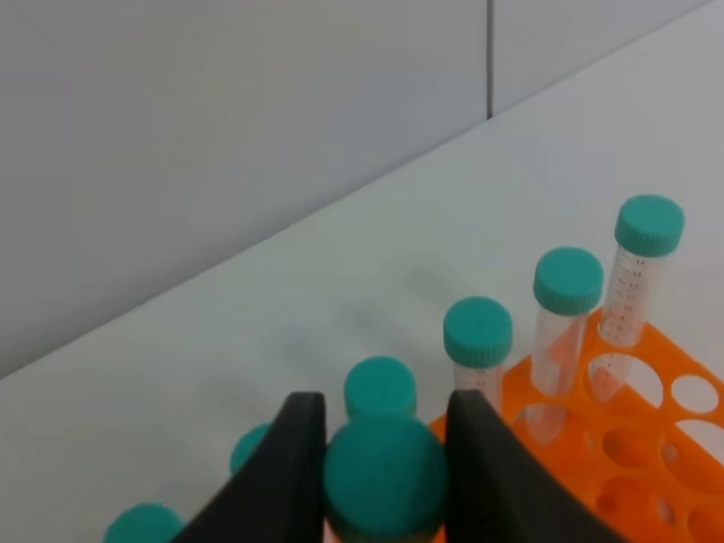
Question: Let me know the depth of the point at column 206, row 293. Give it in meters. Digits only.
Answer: 0.443

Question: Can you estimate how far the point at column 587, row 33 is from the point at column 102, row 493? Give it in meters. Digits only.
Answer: 0.513

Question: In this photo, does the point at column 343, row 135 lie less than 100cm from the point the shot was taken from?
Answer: yes

